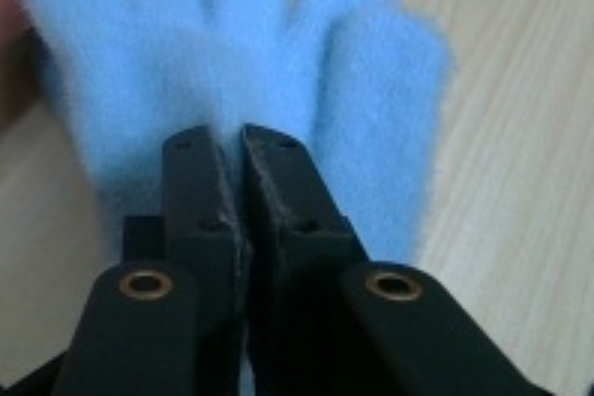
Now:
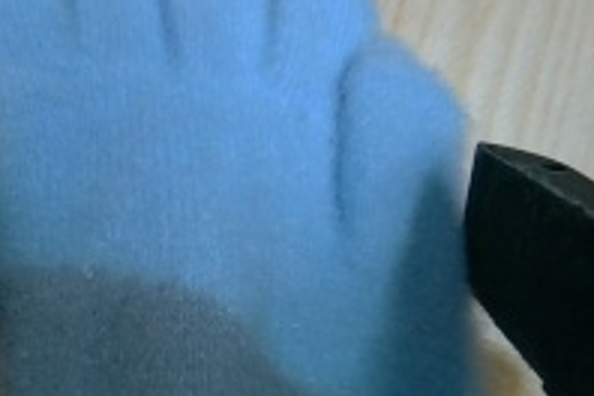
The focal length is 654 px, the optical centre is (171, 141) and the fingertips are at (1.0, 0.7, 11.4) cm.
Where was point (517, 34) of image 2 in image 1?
[465, 105]
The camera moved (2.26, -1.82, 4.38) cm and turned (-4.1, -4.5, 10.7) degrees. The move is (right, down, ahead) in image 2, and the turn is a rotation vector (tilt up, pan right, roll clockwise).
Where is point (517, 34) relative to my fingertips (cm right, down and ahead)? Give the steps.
Same point in image 1: (465, 105)
Lens distortion: small
With the camera's turn undone = (465, 105) rotated by (4.1, 4.5, -10.7) degrees = (515, -6)
Disparity in y = -6 - 34 = -40 px
Pixels from centre = -6 - 141 = -147 px
Depth = (focal length * move down - pixels from centre * move ahead) / disparity = (654 * (-1.82) - (-147) * 4.38) / (-40) = (-1190.28 - (-643.86)) / (-40) = -546.42 / (-40) = 13.7 cm
Right of the camera = (x - centre x) * depth / focal length = (517 - 171) * 13.7 / 654 = 7.2 cm
Down from the camera = (y - centre y) * depth / focal length = (34 - 141) * 13.7 / 654 = -2.2 cm
From the fingertips = (right, down, depth) - fingertips = (7.2, -2.2, 13.7) - (1.0, 0.7, 11.4) = (6.2, -2.9, 2.3) cm
Between the fingers? no
